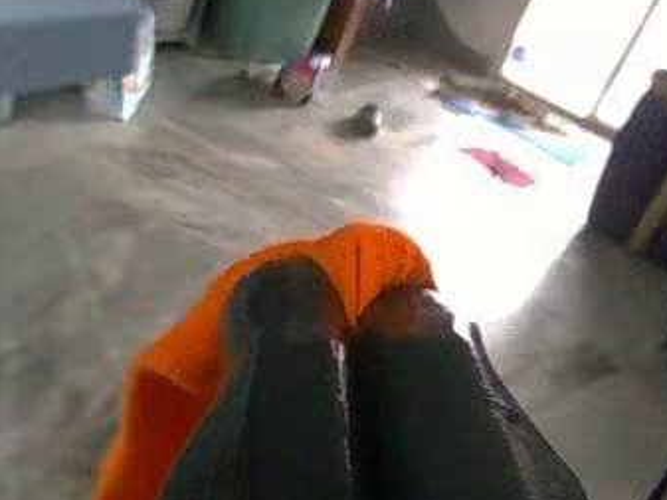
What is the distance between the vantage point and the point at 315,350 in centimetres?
7.4

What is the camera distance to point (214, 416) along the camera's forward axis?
71 millimetres

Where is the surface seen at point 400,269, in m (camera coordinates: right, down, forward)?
(0.008, 0.002, 0.095)

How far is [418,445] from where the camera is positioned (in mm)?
66

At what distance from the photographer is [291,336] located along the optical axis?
76mm

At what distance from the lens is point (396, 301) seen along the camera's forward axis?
88 mm

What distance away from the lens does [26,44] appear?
0.42 m

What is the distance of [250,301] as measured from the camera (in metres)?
0.09

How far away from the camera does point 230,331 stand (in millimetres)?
85

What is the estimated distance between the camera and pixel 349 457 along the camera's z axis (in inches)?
2.53
